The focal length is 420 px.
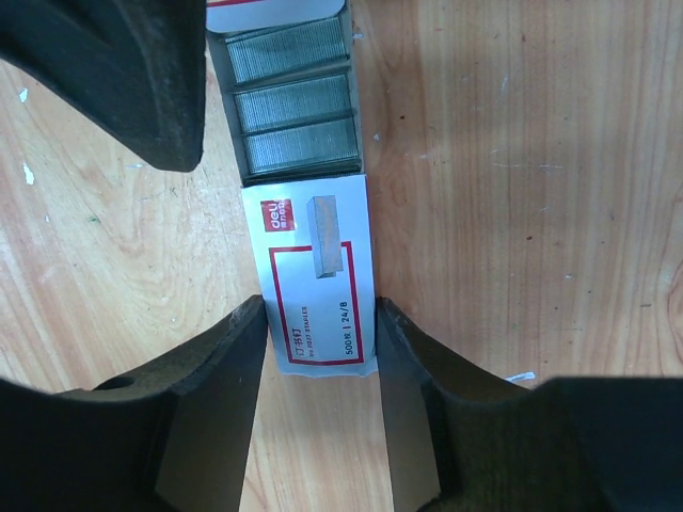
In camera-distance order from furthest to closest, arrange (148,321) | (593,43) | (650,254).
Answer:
(148,321) > (650,254) > (593,43)

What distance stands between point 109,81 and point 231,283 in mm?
99

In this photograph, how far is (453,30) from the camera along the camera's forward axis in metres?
0.119

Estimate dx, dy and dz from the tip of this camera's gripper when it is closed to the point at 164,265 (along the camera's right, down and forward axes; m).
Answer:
(-0.057, -0.015, 0.002)

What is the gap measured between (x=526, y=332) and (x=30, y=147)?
0.185m

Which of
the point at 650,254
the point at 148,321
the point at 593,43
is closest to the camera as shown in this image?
the point at 593,43

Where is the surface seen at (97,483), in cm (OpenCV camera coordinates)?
(-3.0, 2.8, 5.0)

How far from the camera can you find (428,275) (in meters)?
0.146

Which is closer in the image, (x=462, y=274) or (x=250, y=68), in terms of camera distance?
(x=250, y=68)

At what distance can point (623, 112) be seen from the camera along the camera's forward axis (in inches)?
4.88

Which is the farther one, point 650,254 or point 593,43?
point 650,254

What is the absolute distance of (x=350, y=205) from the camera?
0.412 ft

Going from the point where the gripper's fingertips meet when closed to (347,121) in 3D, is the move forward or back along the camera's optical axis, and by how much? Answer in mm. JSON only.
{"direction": "back", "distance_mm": 27}

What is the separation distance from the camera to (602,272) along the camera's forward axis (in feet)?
0.465

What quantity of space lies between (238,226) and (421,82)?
0.247ft

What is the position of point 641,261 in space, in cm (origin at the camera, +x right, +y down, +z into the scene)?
(10.3, 0.3, 14.0)

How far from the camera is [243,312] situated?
0.416ft

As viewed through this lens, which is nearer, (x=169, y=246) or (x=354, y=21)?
(x=354, y=21)

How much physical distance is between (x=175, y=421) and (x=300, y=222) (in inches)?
2.91

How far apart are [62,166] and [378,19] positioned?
0.375ft

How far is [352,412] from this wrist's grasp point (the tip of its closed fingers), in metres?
0.051

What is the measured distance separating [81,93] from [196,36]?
0.029 metres

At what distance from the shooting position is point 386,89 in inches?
4.95

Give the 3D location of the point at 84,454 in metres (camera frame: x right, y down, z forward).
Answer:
(-0.029, 0.023, 0.048)

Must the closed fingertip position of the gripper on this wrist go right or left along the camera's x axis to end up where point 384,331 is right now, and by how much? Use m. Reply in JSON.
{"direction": "right", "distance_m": 0.020}

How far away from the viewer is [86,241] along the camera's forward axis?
5.87 inches

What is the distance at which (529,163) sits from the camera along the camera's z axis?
13.1 centimetres
